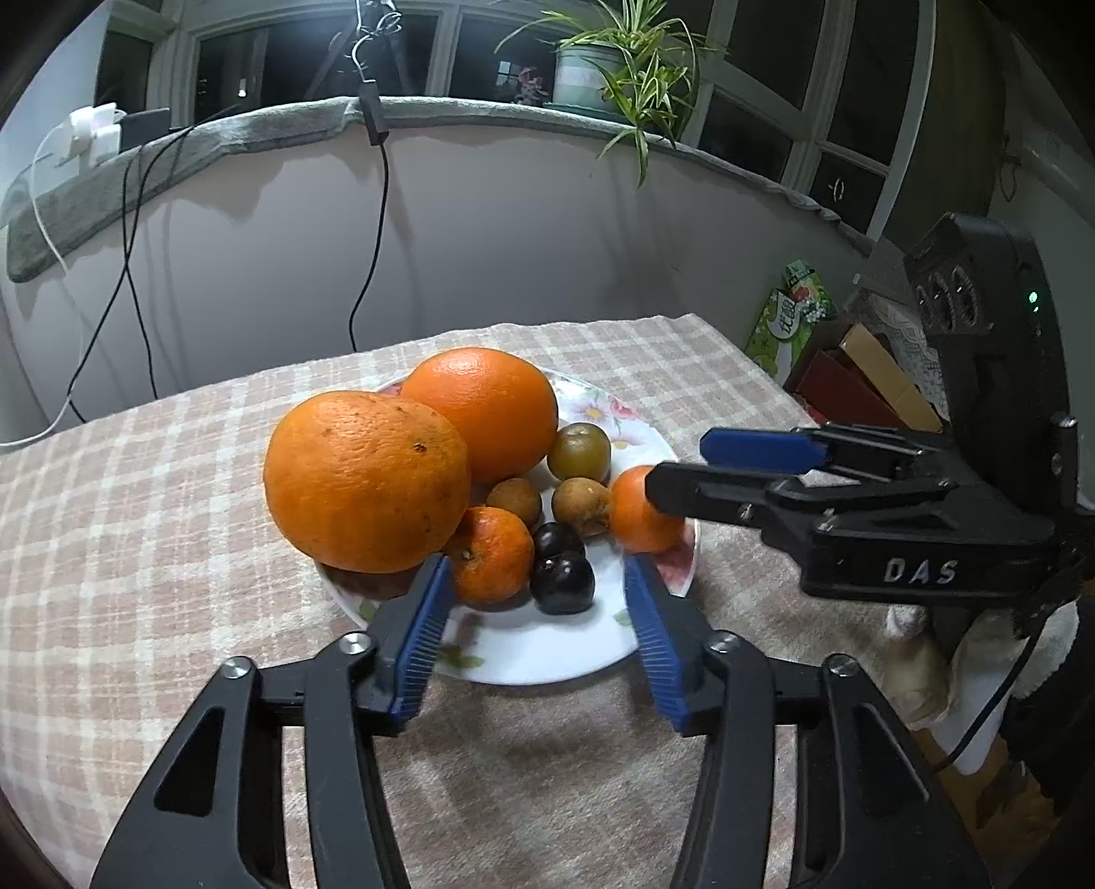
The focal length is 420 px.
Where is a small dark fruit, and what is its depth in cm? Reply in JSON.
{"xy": [560, 585], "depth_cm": 15.3}
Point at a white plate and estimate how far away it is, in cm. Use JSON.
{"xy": [519, 643], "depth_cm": 14.2}
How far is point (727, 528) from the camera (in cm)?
21.9
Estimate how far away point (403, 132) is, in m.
0.30
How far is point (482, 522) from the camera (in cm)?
15.5
